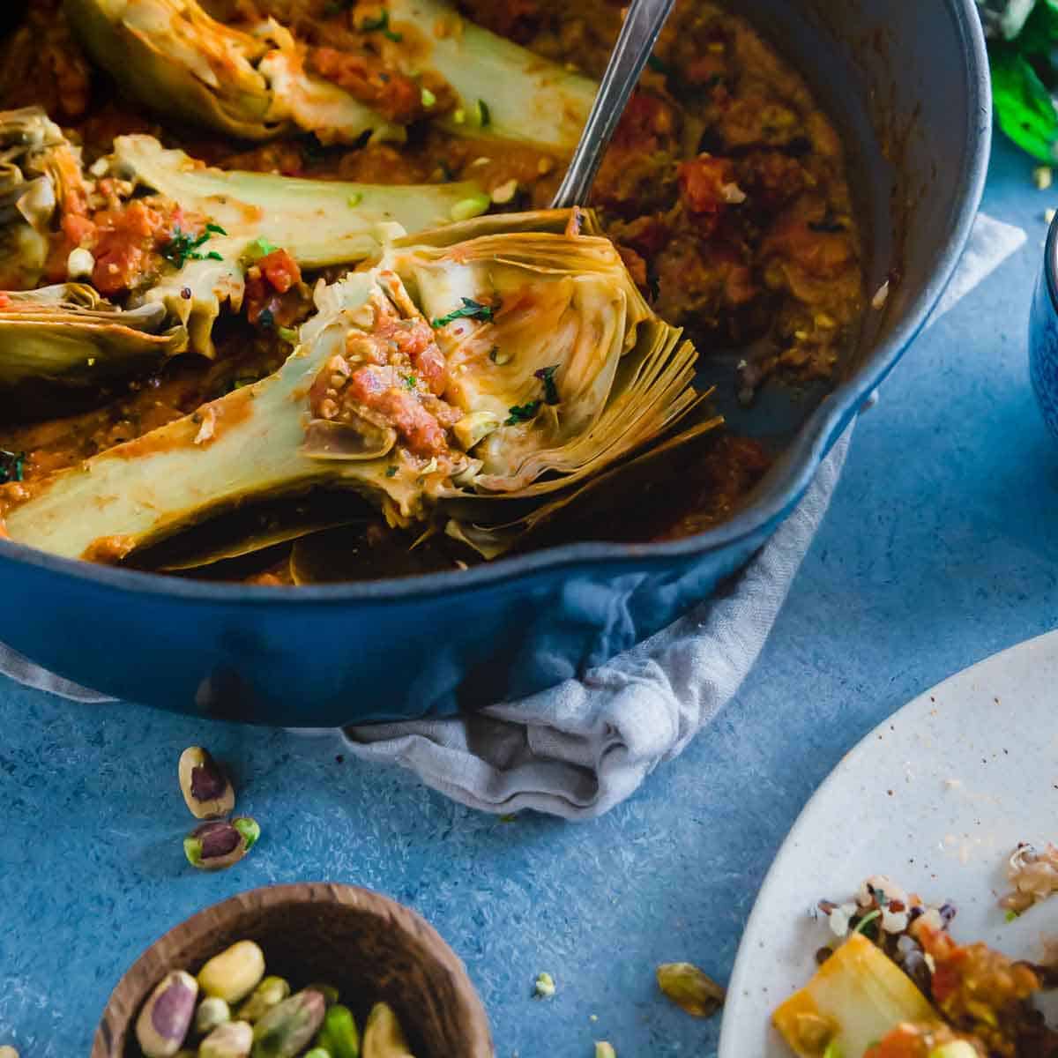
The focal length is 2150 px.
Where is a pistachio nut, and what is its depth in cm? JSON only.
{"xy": [221, 842], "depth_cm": 45.8}
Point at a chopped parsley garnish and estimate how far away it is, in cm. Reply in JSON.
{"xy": [467, 313], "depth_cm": 49.2}
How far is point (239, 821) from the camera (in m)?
0.464
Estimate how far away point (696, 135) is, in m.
0.542
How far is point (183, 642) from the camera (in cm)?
41.0
